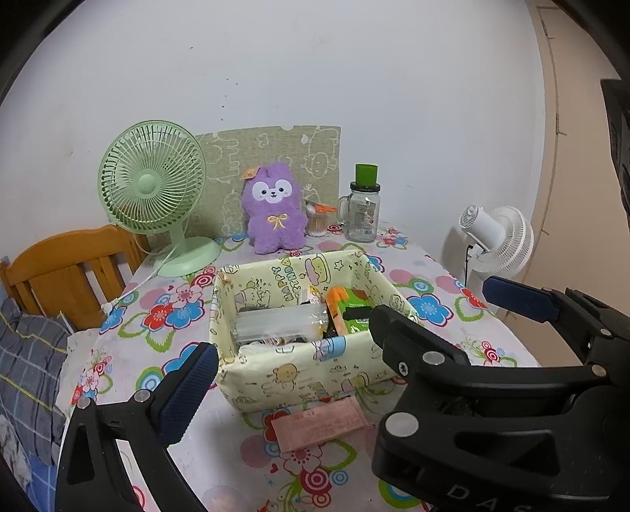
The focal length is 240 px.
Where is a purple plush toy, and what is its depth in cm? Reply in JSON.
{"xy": [270, 199], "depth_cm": 50.6}
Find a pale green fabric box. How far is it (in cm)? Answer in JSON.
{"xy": [291, 374], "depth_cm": 18.8}
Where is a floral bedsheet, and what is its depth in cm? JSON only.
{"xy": [158, 324], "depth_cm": 33.2}
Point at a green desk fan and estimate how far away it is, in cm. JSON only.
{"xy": [152, 173], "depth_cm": 30.4}
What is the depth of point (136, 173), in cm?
29.4
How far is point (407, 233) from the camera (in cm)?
76.8
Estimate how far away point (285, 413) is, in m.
0.227
